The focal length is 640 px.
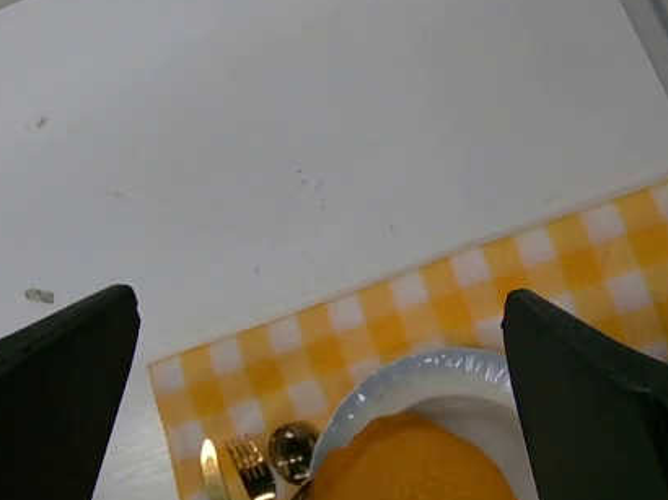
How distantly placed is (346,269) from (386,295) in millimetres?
46

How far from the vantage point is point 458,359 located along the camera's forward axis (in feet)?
1.444

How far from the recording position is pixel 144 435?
52.2cm

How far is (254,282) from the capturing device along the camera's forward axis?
0.525 m

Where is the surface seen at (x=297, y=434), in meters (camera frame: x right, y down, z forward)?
(-0.027, 0.135, 0.478)

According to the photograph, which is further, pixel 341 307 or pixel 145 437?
pixel 145 437

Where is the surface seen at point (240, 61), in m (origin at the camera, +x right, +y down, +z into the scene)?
(-0.084, -0.170, 0.568)

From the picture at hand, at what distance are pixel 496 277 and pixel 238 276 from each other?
0.678ft

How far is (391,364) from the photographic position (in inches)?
17.71

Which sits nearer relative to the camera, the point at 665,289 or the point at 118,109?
the point at 665,289

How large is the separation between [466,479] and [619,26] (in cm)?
36.7

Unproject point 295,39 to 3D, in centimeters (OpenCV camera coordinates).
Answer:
(-3.4, -18.7, 55.9)

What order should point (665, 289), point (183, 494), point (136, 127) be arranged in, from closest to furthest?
point (665, 289)
point (183, 494)
point (136, 127)

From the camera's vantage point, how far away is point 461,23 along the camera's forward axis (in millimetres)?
526

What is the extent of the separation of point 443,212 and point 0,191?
0.414 metres

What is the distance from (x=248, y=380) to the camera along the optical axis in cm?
49.9

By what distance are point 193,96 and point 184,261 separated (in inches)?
5.92

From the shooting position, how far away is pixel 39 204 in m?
0.590

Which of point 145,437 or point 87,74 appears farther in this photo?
point 87,74

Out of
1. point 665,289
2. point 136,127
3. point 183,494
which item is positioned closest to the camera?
point 665,289

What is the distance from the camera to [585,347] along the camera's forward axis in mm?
103

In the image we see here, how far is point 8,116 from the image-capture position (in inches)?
24.26

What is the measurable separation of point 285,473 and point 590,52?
40.1cm
